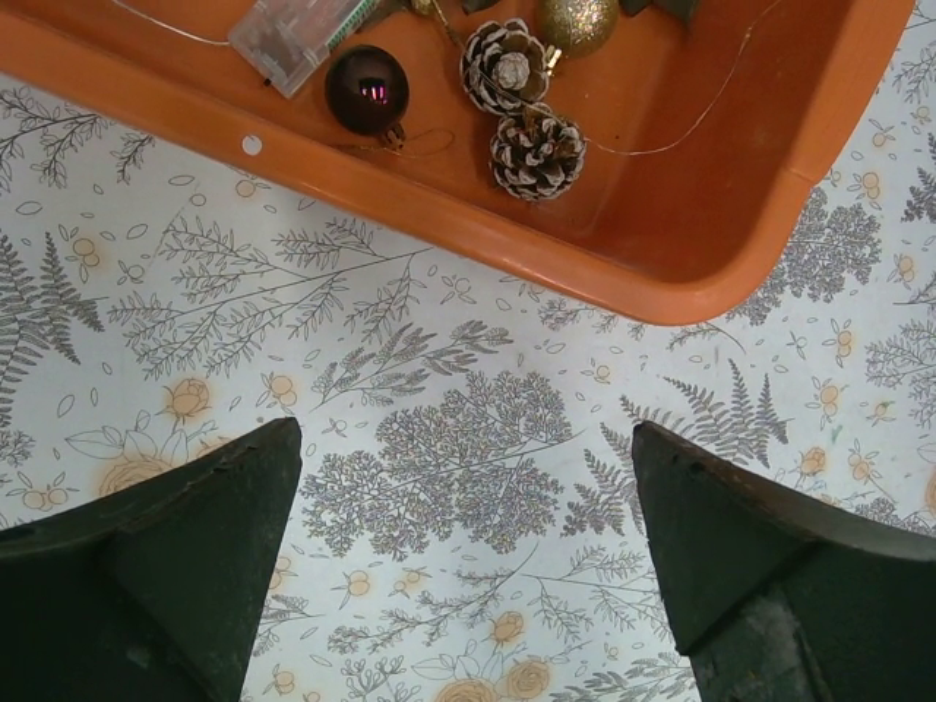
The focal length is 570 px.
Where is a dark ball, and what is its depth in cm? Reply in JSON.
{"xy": [366, 81], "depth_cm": 24.1}
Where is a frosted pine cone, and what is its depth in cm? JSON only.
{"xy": [537, 149], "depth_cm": 25.5}
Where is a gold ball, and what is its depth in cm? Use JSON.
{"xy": [576, 28], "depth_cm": 25.7}
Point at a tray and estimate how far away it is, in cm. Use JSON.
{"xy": [664, 237], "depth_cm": 25.6}
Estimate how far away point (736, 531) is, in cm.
9.0
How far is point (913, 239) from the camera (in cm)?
35.4
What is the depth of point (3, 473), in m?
0.27
